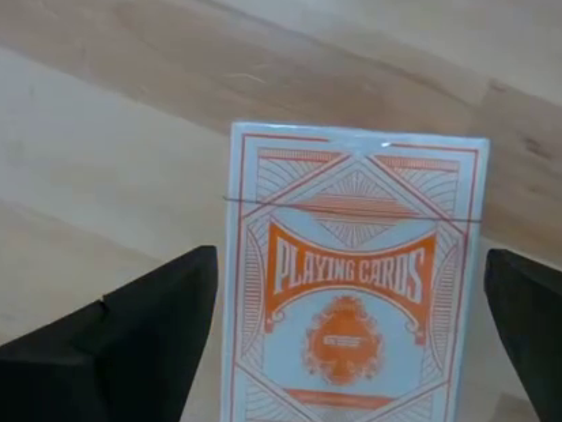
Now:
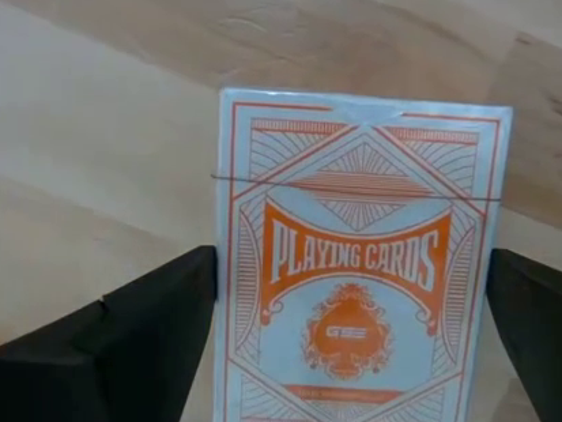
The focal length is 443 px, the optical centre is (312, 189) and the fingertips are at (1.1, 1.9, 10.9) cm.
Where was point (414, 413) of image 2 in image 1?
[405, 418]
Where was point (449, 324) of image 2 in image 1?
[436, 335]
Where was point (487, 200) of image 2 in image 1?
[468, 221]
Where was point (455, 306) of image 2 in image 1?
[441, 318]
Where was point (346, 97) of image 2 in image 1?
[341, 129]
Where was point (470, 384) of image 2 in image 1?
[456, 392]
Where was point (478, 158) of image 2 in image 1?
[459, 184]
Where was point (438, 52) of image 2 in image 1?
[421, 98]
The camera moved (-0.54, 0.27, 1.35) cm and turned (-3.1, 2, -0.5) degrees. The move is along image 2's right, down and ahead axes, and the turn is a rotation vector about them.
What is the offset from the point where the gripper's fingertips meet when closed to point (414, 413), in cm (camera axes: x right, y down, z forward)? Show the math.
Match in image 1: (405, 418)
Lens distortion: small
With the camera's turn undone = (405, 418) rotated by (3.1, -2, 0.5) degrees = (385, 388)
Shift in x = 385 - 414 = -29 px
Pixels from centre = 385 - 312 = 73 px
Depth = (focal length * move right - pixels from centre * move ahead) / shift = (443 * (-0.54) - 73 * 1.35) / (-29) = (-239.22 - 98.55) / (-29) = -337.77 / (-29) = 11.6 cm
Right of the camera = (x - centre x) * depth / focal length = (414 - 312) * 11.6 / 443 = 2.7 cm
Down from the camera = (y - centre y) * depth / focal length = (413 - 189) * 11.6 / 443 = 5.9 cm
Offset = (right, down, depth) - fingertips = (2.7, 5.9, 11.6) - (1.1, 1.9, 10.9) = (1.6, 4.0, 0.7) cm
Between the fingers? no
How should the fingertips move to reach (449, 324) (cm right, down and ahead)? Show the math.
Match in image 1: (436, 335)
Lens distortion: small
With the camera's turn undone = (436, 335) rotated by (3.1, -2, 0.5) degrees = (416, 309)
Shift in x = 416 - 449 = -33 px
Pixels from centre = 416 - 312 = 104 px
Depth = (focal length * move right - pixels from centre * move ahead) / shift = (443 * (-0.54) - 104 * 1.35) / (-33) = (-239.22 - 140.4) / (-33) = -379.62 / (-33) = 11.5 cm
Right of the camera = (x - centre x) * depth / focal length = (449 - 312) * 11.5 / 443 = 3.6 cm
Down from the camera = (y - centre y) * depth / focal length = (324 - 189) * 11.5 / 443 = 3.5 cm
Offset = (right, down, depth) - fingertips = (3.6, 3.5, 11.5) - (1.1, 1.9, 10.9) = (2.5, 1.6, 0.6) cm
Between the fingers? maybe
